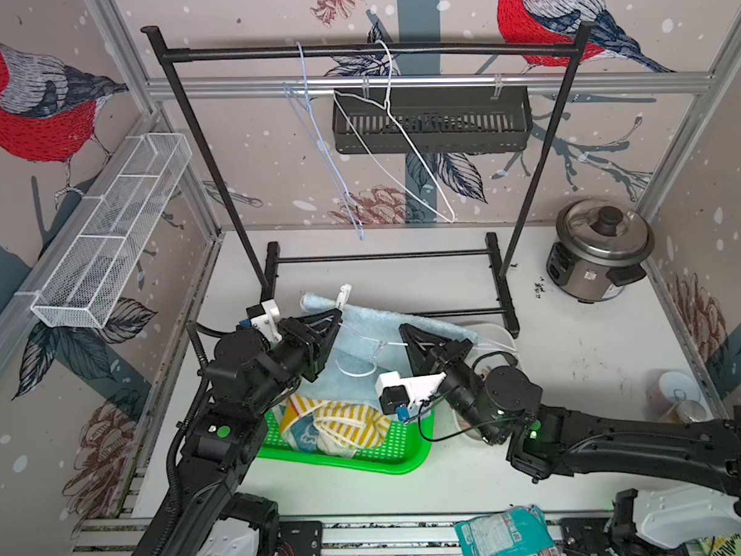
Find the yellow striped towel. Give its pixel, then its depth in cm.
(351, 427), 82.1 cm
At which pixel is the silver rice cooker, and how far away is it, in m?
(602, 245), 0.948 m
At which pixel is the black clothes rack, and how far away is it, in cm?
(365, 38), 91.2 cm
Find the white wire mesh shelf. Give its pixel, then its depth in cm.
(81, 287), 71.7 cm
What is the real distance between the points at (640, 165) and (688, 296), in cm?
34.6
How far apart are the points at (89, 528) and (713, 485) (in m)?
0.960
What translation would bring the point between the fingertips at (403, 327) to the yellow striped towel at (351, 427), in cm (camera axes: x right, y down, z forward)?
-9.5, 20.2, 13.4
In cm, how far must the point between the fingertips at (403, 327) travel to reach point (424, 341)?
3.8
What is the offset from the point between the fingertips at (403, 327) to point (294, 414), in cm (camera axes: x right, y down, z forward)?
-19.9, 17.7, 12.7
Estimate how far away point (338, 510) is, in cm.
79.7
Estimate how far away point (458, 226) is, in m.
1.281
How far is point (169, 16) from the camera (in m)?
0.860
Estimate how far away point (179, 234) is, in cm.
114.0
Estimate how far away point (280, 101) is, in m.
0.896
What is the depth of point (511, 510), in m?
0.773
